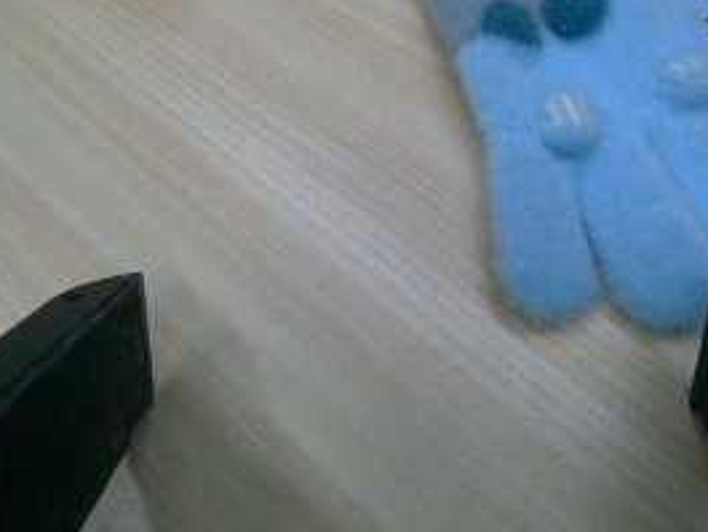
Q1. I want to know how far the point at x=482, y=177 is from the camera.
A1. About 119 mm.

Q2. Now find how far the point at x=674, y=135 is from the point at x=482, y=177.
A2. About 40 mm.

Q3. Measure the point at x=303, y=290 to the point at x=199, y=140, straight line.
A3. About 42 mm.

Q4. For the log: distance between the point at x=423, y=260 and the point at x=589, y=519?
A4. About 52 mm.

